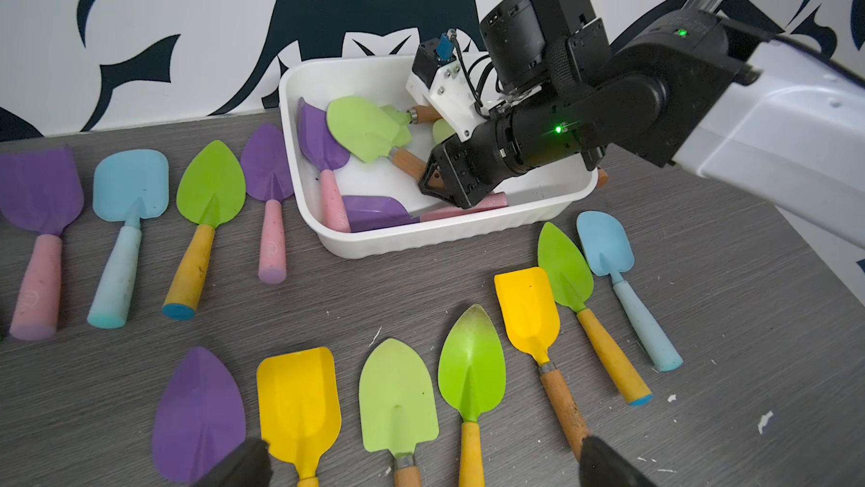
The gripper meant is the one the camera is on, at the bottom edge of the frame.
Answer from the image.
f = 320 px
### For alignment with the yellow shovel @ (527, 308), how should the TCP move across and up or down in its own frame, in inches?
5.0 in to the right, then 4.3 in down

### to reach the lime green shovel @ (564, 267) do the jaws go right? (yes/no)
yes

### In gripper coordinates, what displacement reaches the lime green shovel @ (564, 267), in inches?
7.3 in to the right, then 3.4 in down, then 12.0 in forward

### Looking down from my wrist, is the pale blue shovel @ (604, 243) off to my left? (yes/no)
no

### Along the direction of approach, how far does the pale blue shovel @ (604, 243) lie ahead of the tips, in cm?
around 33.9 cm

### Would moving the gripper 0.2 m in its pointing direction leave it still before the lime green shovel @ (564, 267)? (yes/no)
yes

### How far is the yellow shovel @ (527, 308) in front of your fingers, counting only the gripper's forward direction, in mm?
around 249 mm

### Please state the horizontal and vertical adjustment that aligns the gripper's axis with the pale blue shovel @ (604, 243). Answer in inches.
9.9 in to the right, then 2.7 in down

